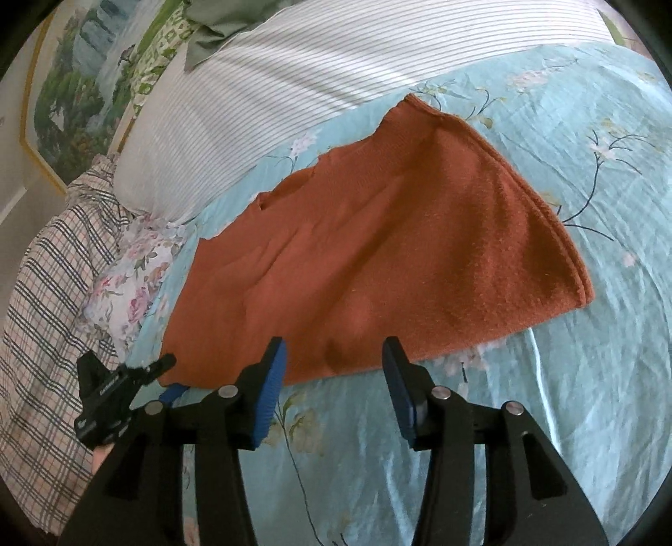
Question: Between the white striped pillow at pixel x=294, y=76 and the point at x=225, y=145, what's the distance in cm? Reply in plain English.
Answer: Best guess: 21.1 cm.

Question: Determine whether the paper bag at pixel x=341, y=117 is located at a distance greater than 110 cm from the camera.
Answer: The camera can't see the paper bag from here.

